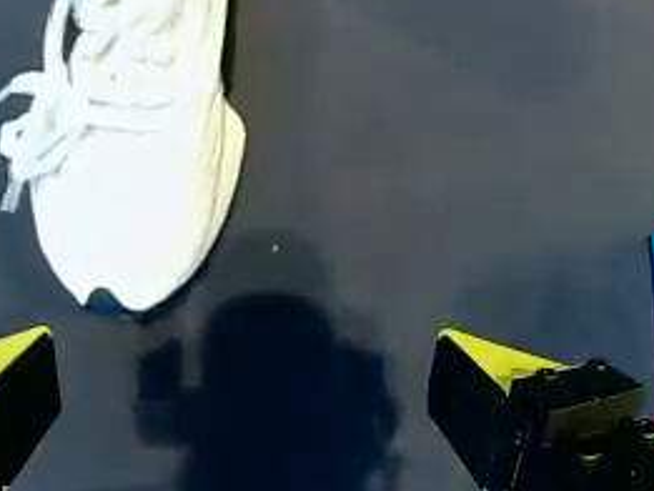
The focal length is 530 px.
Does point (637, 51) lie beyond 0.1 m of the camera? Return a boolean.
True
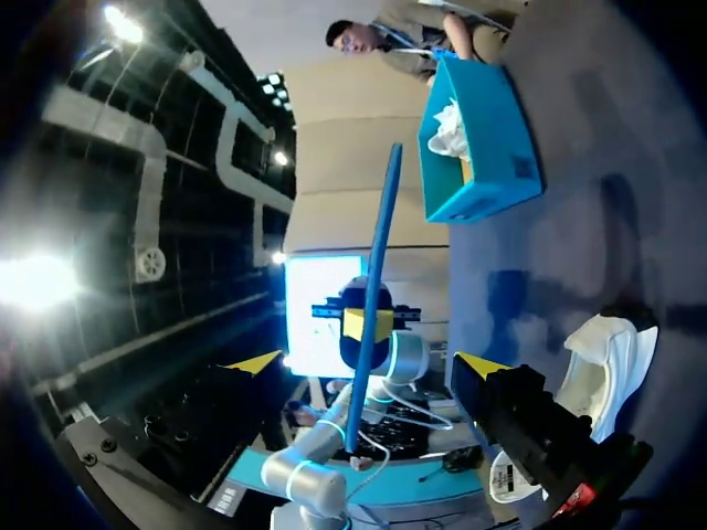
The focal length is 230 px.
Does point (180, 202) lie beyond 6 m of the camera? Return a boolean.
False
